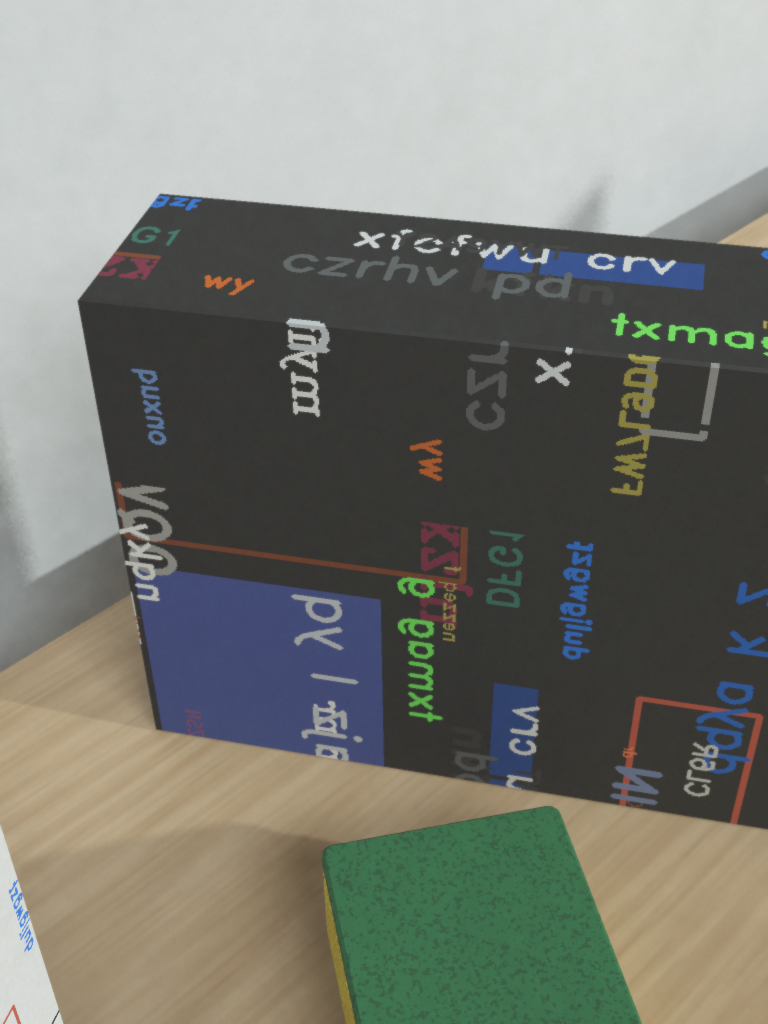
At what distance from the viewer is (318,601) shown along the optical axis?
1.256ft

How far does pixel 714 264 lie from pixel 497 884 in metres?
0.170

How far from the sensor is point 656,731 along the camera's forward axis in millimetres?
386

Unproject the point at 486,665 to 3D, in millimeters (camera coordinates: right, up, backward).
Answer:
(30, -44, -384)

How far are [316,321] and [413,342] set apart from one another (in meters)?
0.024

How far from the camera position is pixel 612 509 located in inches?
13.34

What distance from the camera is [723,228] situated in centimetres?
81.1

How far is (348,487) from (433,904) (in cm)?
11.0

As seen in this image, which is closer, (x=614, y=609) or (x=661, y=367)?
(x=661, y=367)

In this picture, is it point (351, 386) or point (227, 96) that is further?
point (227, 96)

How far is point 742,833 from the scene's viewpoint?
0.403 meters

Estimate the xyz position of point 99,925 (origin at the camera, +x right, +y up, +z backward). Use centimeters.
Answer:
(-8.2, -11.9, -38.1)

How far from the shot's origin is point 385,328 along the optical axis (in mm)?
320

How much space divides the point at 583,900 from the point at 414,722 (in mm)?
85

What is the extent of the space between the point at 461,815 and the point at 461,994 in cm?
9.1

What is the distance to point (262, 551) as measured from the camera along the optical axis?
1.230 ft

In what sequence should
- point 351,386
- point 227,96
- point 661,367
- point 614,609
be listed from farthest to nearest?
point 227,96, point 614,609, point 351,386, point 661,367

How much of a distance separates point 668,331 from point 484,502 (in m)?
0.065

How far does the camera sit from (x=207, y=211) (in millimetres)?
369

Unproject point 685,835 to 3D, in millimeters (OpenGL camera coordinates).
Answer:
(91, -98, -402)

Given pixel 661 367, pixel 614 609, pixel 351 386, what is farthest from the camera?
pixel 614 609

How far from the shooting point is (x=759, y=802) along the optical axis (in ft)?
1.299

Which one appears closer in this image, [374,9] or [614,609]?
[614,609]
